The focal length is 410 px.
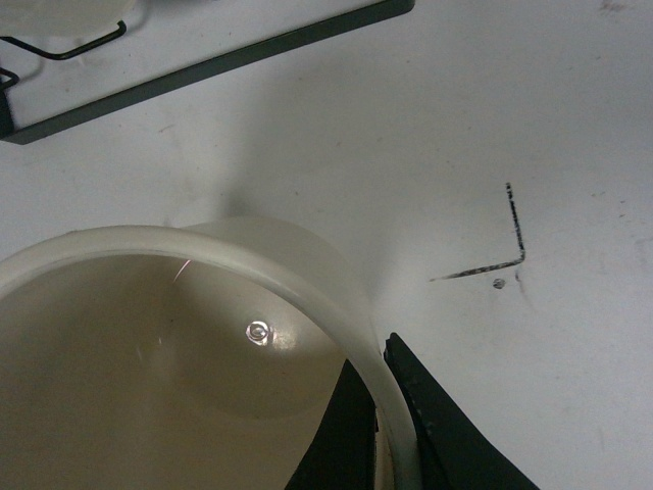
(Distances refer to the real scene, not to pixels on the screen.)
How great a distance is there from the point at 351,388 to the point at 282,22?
182mm

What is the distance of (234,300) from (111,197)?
0.364ft

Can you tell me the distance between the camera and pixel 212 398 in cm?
15.5

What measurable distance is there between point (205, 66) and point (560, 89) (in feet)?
0.544

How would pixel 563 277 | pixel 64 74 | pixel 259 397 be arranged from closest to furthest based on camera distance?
pixel 259 397 → pixel 563 277 → pixel 64 74

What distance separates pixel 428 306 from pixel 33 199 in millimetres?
226

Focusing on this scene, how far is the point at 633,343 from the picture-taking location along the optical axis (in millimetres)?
174

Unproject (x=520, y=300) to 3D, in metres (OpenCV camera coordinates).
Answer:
(0.087, 0.023, 0.182)

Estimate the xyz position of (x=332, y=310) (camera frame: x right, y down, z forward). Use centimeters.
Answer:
(0.1, 1.0, 7.0)

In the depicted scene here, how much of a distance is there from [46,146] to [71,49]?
0.055 meters

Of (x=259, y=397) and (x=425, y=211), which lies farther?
(x=425, y=211)

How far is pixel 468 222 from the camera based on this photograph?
185mm

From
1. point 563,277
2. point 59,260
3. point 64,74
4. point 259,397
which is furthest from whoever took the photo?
point 64,74

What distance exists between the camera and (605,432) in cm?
17.8

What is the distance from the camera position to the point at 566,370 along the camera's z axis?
180 millimetres

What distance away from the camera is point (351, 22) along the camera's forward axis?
0.189 meters

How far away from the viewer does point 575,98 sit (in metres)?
0.174

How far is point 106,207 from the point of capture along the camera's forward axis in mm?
220

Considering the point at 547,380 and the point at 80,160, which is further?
the point at 80,160

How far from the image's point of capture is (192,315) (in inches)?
6.22

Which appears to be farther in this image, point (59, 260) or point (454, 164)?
point (454, 164)

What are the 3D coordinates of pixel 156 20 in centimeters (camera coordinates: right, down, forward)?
(-8.7, -11.7, 20.5)

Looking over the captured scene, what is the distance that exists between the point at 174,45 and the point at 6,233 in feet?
0.484
